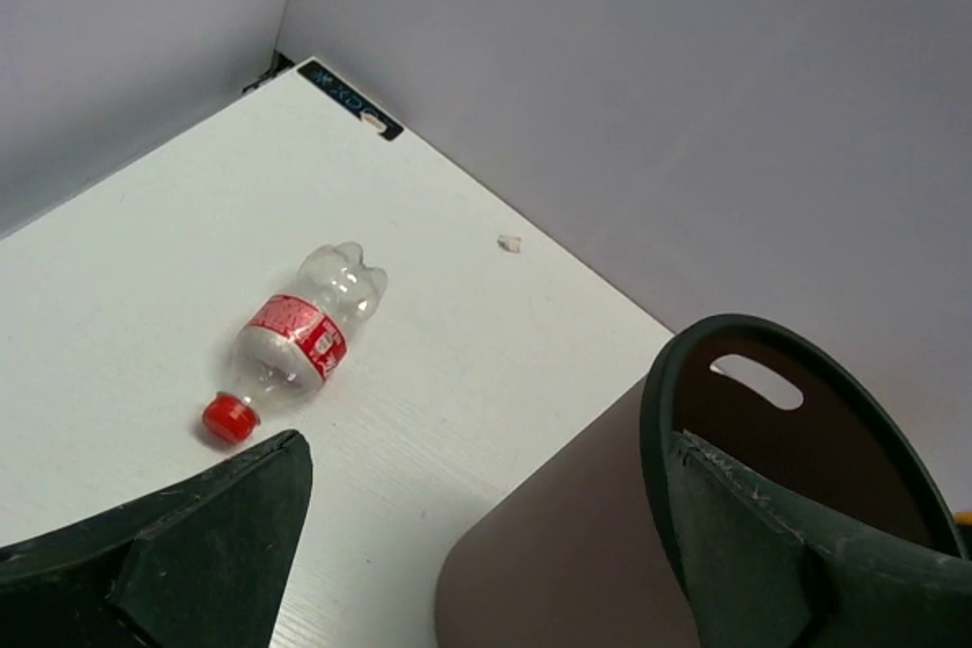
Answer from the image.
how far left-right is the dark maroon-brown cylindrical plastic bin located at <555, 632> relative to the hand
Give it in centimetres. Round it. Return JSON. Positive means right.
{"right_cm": 3}
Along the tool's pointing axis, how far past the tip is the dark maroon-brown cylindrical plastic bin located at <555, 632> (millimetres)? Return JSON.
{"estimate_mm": 14}
